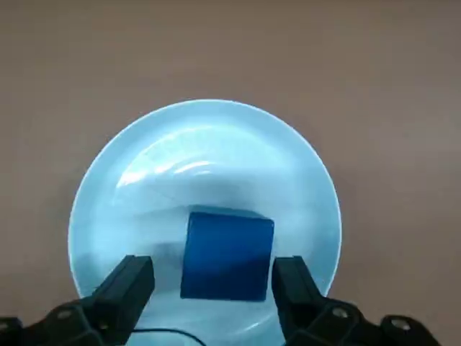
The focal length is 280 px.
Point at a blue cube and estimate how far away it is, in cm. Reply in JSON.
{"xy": [227, 254], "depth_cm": 16.1}
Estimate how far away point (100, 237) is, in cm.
18.9
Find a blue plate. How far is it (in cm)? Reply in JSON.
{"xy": [145, 173], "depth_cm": 19.8}
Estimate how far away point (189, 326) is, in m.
0.199
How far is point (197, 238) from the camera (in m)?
0.159
